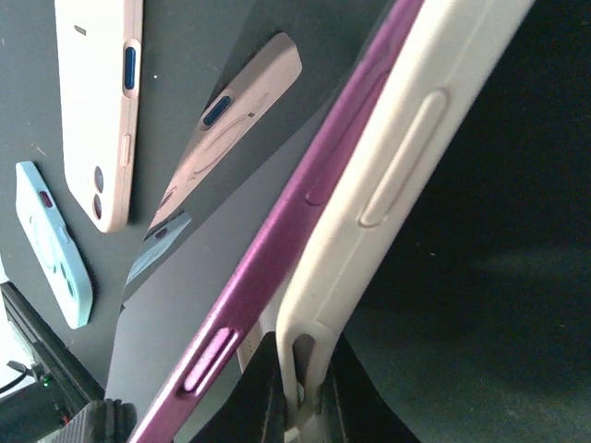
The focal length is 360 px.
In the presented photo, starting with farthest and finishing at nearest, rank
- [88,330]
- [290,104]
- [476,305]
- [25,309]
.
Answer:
[25,309]
[88,330]
[290,104]
[476,305]

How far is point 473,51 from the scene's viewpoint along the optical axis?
1.97 inches

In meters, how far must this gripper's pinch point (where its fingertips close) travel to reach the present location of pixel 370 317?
0.03

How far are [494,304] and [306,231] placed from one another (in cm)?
5.4

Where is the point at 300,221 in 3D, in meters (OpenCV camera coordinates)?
(0.002, 0.000, 0.067)

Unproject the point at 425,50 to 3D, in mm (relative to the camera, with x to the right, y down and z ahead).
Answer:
(19, -24, 50)

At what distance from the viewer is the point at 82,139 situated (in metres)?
0.21

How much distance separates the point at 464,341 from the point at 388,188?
0.06m

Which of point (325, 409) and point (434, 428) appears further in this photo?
point (434, 428)

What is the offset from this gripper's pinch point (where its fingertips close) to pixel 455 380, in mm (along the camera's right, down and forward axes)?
(42, 10, 3)

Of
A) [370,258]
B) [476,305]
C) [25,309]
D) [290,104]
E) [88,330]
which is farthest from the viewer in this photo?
[25,309]

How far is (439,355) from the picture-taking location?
101 mm

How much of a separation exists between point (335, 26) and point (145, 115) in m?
0.12

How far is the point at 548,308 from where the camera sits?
8.0cm

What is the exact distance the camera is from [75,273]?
0.924 ft

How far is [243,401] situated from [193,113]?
0.12 metres

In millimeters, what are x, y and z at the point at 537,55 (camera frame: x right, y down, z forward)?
(50, -34, 72)

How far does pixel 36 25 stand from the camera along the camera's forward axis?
0.25 meters

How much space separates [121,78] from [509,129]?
0.16m

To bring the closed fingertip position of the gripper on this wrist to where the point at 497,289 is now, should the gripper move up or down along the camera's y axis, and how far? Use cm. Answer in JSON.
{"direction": "up", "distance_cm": 1.7}

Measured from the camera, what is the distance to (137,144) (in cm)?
19.0

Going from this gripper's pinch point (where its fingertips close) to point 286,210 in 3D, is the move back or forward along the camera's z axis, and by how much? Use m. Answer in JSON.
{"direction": "back", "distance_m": 0.030}

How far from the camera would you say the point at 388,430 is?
2.11 inches

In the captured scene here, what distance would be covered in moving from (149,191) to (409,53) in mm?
169

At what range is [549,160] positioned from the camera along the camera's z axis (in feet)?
0.24

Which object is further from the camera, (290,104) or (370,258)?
(290,104)

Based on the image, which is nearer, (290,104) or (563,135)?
(563,135)
